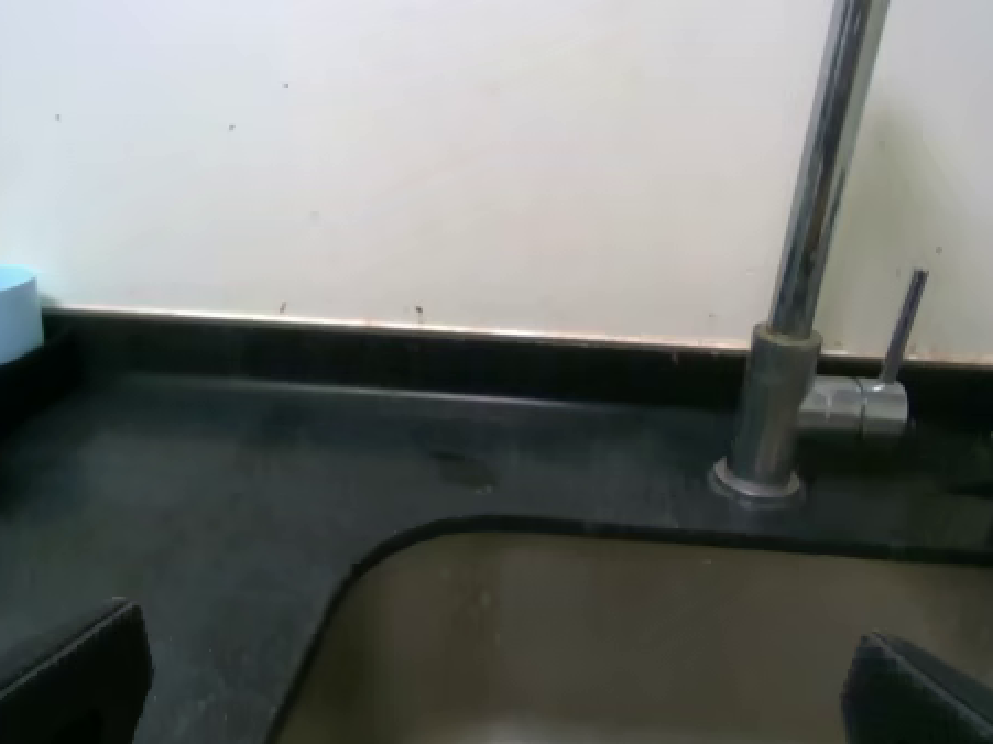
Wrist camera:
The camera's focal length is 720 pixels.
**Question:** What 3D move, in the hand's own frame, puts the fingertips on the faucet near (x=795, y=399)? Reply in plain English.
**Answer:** Using the gripper's own axes, the move from the fingertips to the faucet near (x=795, y=399) is 16.3 cm right, 11.8 cm down and 28.9 cm forward.

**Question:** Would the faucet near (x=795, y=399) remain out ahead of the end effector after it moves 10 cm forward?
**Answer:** Yes.

